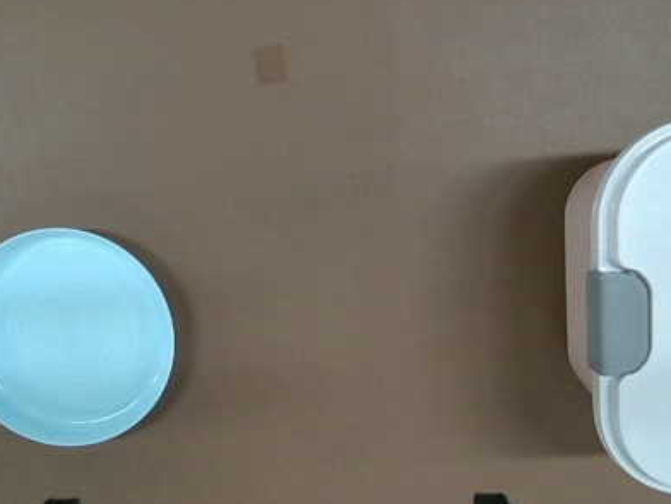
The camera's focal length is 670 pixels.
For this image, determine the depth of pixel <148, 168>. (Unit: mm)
Approximately 544 mm
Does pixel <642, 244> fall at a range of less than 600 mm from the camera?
Yes
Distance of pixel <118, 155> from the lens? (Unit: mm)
Approximately 543 mm
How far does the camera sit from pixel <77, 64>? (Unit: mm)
Approximately 534 mm
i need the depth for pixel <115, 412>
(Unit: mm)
Approximately 564 mm
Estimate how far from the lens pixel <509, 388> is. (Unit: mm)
Approximately 565 mm
